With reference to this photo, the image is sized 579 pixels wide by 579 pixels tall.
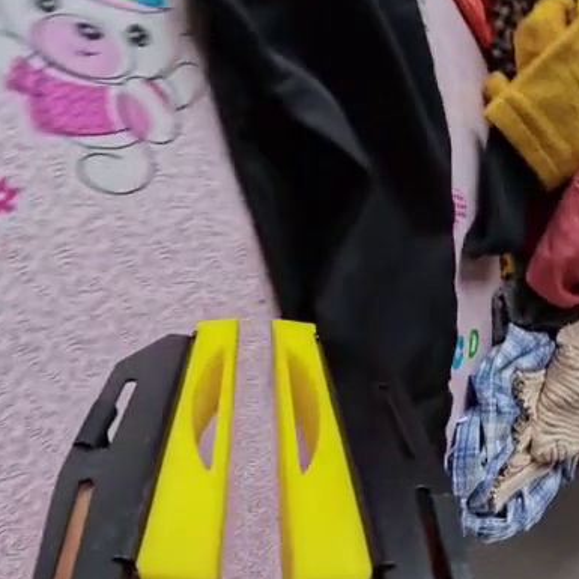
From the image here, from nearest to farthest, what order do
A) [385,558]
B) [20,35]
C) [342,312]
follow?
1. [385,558]
2. [20,35]
3. [342,312]

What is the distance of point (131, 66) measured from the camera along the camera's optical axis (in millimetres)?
196

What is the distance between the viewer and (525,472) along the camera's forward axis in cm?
58.9

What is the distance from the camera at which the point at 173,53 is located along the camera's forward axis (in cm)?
21.4

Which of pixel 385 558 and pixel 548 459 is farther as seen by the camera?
pixel 548 459

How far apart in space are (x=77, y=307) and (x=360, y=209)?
0.199 m

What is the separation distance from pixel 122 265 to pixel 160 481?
14.7 centimetres

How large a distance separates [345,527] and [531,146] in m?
0.612

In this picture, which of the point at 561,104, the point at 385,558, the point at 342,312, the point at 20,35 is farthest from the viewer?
the point at 561,104

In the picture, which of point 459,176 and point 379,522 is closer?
point 379,522

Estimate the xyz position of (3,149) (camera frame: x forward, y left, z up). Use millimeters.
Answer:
(153, 122, 64)

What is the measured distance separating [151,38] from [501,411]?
23.09 inches

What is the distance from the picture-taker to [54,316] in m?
0.173

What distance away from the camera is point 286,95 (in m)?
0.245

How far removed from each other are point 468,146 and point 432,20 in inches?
6.74

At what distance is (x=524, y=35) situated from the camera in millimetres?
502

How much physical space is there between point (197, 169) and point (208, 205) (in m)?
0.021

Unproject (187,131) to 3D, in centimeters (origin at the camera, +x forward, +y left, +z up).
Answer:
(22.3, 5.5, 8.8)

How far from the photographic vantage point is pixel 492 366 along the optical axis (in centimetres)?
55.2

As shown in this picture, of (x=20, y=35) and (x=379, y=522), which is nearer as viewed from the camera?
(x=379, y=522)

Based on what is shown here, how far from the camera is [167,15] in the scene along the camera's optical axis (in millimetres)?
209

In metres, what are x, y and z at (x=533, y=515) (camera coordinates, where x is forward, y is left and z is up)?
(0.589, -0.424, -0.366)

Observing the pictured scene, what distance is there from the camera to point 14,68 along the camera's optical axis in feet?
0.501
